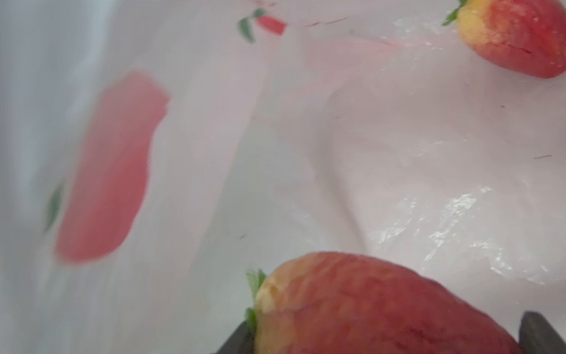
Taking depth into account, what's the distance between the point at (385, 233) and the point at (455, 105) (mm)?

Best guess: 95 mm.

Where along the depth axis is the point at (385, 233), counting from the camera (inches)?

9.7 in.

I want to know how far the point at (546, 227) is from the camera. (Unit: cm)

Maybe 18.3 cm.

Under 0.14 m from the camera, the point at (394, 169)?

no

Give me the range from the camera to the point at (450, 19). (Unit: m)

The camera is 0.227 m from the point at (450, 19).

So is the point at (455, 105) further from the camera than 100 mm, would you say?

yes

